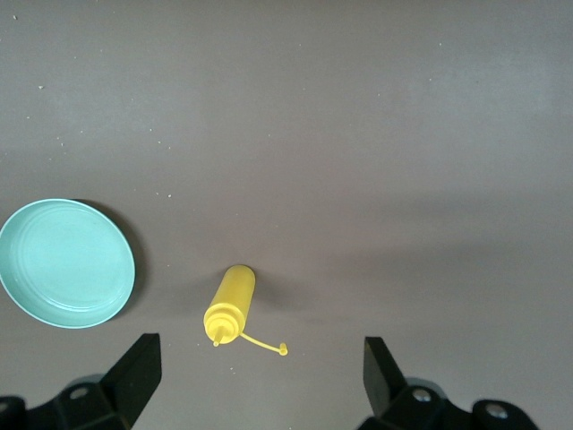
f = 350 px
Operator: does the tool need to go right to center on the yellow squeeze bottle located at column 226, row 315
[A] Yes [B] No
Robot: [B] No
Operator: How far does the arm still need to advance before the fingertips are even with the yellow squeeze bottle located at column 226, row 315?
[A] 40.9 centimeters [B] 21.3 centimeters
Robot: [B] 21.3 centimeters
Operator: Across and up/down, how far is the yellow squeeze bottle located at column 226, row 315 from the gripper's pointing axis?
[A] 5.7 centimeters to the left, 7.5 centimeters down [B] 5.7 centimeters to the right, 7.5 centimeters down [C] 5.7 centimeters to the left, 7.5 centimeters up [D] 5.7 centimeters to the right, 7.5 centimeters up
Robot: [A] 5.7 centimeters to the left, 7.5 centimeters down
